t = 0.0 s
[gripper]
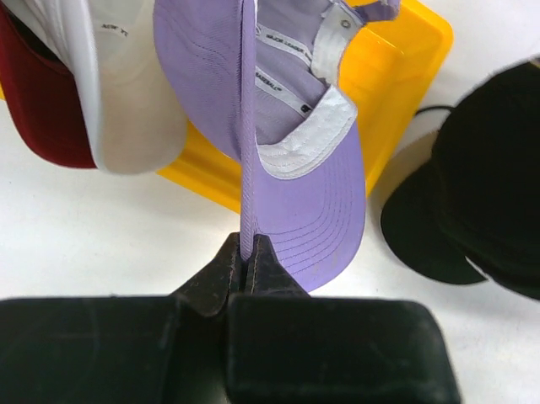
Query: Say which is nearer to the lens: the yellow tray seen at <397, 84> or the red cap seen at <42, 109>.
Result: The red cap is in front.
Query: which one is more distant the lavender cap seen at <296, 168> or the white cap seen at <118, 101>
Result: The white cap lies farther out.
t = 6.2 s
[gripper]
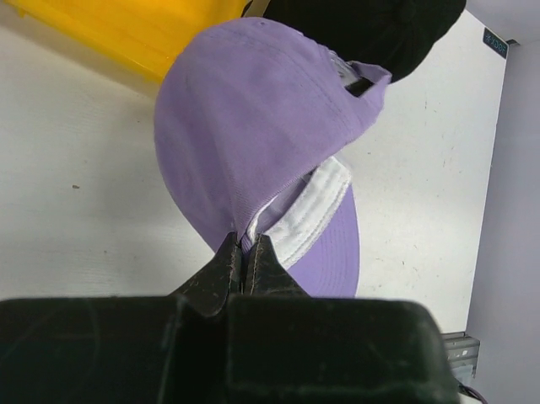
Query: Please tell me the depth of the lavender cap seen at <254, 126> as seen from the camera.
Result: The lavender cap seen at <254, 126> sits about 14.9 centimeters away.
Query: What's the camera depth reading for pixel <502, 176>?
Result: Approximately 79.9 centimeters.
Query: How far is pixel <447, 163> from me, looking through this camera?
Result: Roughly 70.0 centimeters from the viewpoint.
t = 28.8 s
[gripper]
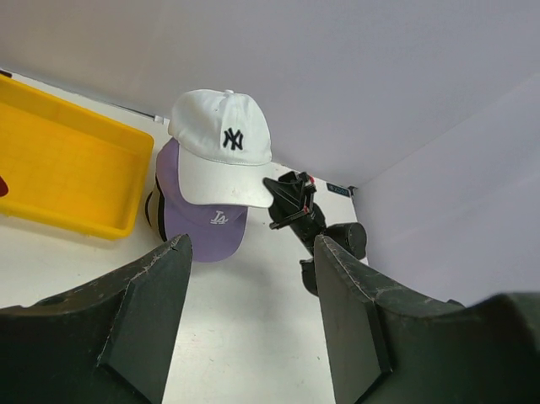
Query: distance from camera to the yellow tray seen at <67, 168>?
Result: 63.7 centimeters or so.
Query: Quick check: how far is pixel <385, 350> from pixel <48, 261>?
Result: They're about 62.4 centimeters apart.
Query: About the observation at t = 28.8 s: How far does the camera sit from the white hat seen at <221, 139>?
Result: Maybe 52.0 centimeters.
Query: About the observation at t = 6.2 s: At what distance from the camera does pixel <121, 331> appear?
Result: Approximately 3.2 centimeters.
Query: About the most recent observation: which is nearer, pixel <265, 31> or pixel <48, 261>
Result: Pixel <48, 261> is in front.
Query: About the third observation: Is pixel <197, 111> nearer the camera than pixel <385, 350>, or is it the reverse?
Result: The closer one is pixel <385, 350>.
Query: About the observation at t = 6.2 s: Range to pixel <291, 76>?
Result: The depth is 16.4 centimeters.
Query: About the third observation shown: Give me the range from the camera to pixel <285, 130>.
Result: 92.2 centimeters, roughly.
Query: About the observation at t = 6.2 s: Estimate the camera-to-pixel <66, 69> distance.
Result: Maybe 34.9 centimeters.
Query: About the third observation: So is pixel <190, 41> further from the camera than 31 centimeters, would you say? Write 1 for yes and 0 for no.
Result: 1
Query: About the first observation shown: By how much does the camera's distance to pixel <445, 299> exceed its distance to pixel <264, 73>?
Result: Roughly 18.3 centimeters farther from the camera.
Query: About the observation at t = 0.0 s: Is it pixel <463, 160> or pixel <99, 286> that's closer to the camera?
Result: It's pixel <463, 160>.
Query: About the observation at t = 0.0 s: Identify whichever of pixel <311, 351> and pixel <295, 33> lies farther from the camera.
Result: That would be pixel <295, 33>.
